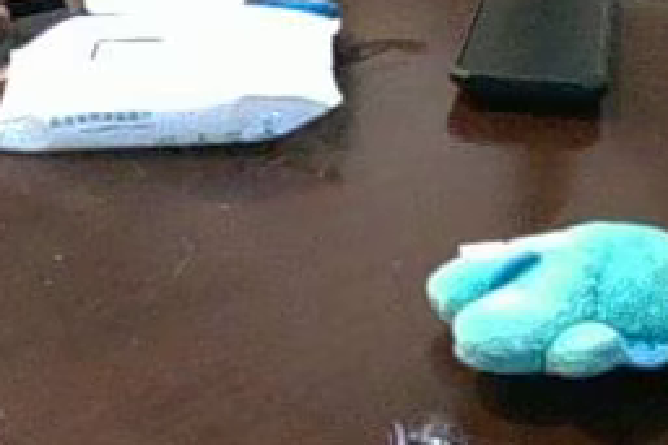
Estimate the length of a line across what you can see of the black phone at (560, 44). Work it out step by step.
Actual size ≈ 7.3 cm
Edges: (467, 41), (613, 47)
Apparent size = √((613 − 467)² + (47 − 41)²) = 146 px
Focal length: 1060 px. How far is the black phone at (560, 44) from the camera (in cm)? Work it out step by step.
Depth = focal length × actual size ÷ apparent size = 1060 × 7.3 ÷ 146 = 53.0 cm
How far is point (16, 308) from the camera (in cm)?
40.3
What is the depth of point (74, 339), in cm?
38.7
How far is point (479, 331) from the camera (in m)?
0.34
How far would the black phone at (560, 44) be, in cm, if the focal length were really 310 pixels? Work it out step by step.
Depth = focal length × actual size ÷ apparent size = 310 × 7.3 ÷ 146 = 15.5 cm
